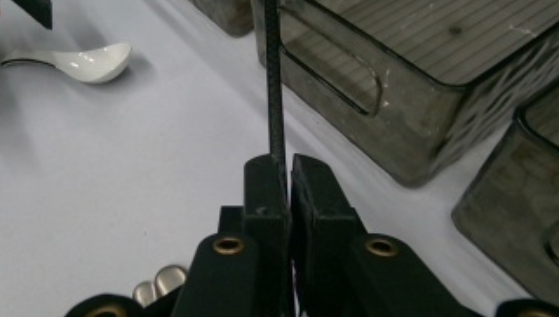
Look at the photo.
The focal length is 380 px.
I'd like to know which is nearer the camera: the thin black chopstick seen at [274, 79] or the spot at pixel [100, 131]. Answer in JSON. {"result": "thin black chopstick seen at [274, 79]"}
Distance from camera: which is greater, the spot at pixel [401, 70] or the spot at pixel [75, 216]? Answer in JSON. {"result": "spot at pixel [75, 216]"}
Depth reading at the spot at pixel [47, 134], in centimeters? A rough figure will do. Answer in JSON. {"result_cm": 26}
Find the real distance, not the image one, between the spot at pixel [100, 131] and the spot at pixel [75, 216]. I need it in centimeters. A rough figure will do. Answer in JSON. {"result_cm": 7}
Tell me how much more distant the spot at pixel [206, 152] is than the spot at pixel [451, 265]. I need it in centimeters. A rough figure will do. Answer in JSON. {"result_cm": 5}
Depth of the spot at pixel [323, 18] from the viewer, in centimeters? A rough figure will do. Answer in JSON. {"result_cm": 19}
